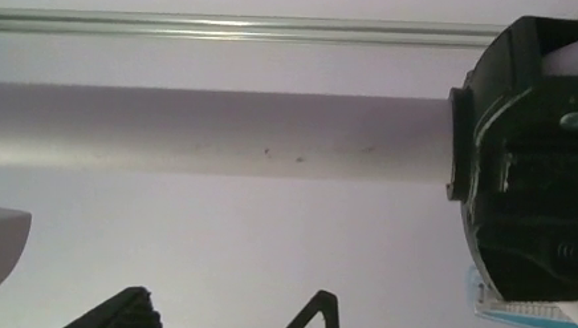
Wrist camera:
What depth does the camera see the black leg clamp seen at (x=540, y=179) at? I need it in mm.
The depth is 104 mm.
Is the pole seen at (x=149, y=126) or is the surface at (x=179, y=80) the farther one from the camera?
That would be the surface at (x=179, y=80).
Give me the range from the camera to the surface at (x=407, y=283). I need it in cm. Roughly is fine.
Roughly 78 cm from the viewpoint.
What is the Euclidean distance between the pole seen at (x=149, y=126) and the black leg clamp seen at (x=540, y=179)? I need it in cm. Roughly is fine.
The distance is about 8 cm.
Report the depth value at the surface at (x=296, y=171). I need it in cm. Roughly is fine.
It's about 13 cm away.
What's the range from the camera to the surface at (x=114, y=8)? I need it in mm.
The surface at (x=114, y=8) sits about 900 mm away.
